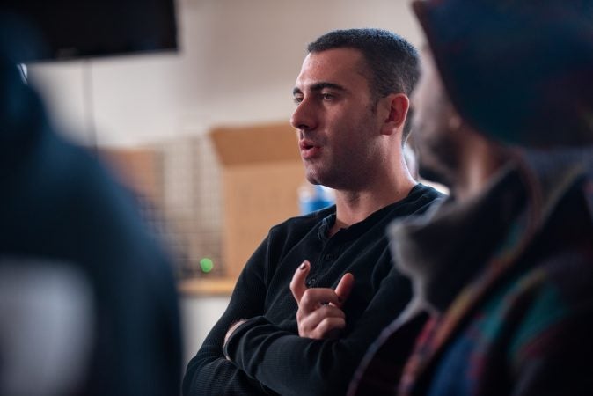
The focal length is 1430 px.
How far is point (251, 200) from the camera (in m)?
3.27
